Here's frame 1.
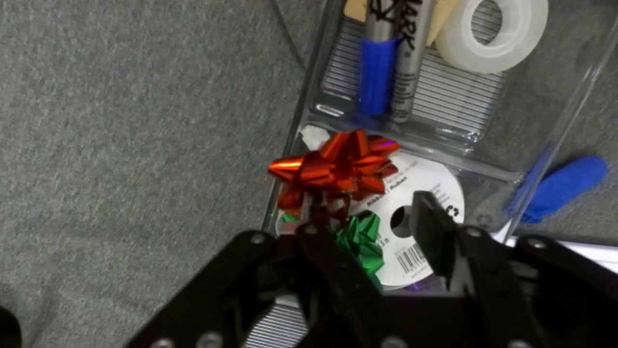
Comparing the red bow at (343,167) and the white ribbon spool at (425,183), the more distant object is the white ribbon spool.
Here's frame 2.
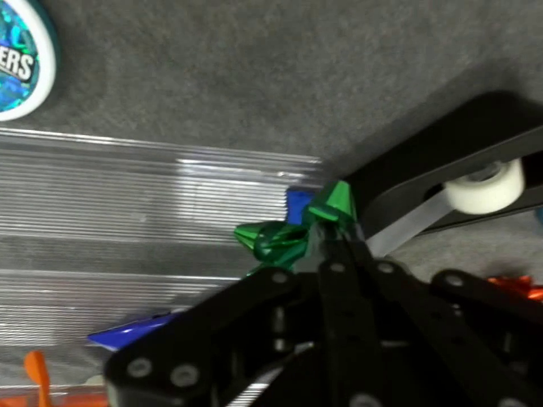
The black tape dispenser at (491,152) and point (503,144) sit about seven millimetres from each other.
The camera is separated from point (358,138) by two hundred eighty-one millimetres.
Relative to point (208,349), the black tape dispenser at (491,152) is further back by one hundred forty-five millimetres.
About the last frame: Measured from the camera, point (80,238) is two hundred ninety-eight millimetres away.
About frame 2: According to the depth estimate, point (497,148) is two hundred thirty-four millimetres from the camera.
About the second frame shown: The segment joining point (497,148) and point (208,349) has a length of two hundred ten millimetres.
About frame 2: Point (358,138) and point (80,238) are two hundred nine millimetres apart.
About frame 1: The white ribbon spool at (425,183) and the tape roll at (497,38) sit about eighty-eight millimetres from each other.
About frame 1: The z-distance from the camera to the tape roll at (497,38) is one hundred ninety-three millimetres.
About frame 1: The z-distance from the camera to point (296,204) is one hundred sixty millimetres.
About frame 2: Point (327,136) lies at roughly two hundred seventy-six millimetres from the camera.
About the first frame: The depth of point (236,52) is two hundred eight millimetres.
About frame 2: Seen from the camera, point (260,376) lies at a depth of one hundred sixteen millimetres.
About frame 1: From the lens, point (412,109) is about two hundred fourteen millimetres away.
